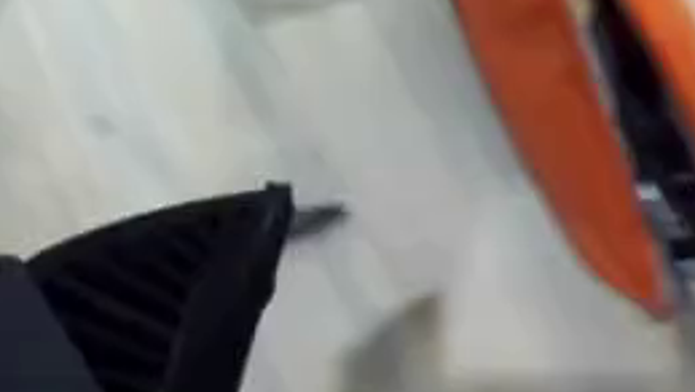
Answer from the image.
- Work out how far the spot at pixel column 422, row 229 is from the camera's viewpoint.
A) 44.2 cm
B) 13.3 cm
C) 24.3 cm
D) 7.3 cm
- A)
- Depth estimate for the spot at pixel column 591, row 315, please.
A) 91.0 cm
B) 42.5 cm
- B)
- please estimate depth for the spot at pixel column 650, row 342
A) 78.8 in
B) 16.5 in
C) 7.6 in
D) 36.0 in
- B)
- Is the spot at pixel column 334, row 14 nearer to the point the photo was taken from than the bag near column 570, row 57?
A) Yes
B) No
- B)
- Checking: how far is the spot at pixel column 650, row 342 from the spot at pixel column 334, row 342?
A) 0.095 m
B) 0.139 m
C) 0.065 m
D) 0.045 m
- B)
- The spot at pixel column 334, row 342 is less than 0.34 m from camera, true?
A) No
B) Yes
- A)
